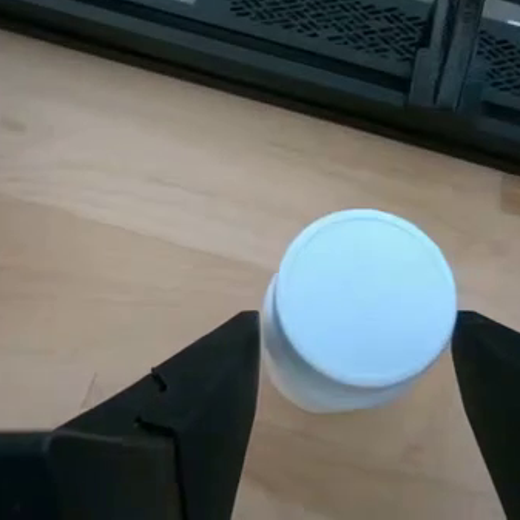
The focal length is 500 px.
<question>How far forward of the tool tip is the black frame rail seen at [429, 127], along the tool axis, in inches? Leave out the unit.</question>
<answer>3.4</answer>
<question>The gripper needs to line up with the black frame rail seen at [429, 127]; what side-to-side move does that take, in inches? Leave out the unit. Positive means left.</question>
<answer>-1.3</answer>
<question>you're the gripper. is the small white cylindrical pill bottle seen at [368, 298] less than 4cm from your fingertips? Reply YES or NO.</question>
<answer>YES</answer>
